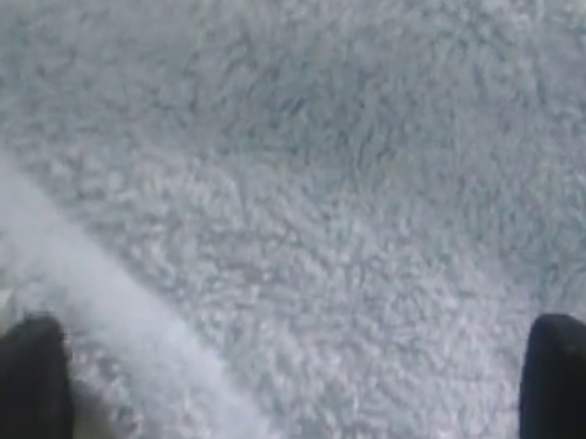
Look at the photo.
- farther target (the spot at (189,330), the spot at (568,294)): The spot at (568,294).
- the spot at (124,306) camera depth: 12.1 centimeters.
- the spot at (570,408) observed depth: 10.3 centimeters.
- camera range to the spot at (380,144): 14.0 centimeters.
- range the spot at (124,306) to the spot at (380,144): 5.1 centimeters.
- the spot at (99,127) camera depth: 12.6 centimeters.
- lens-to-spot at (357,4) distance: 13.9 centimeters.
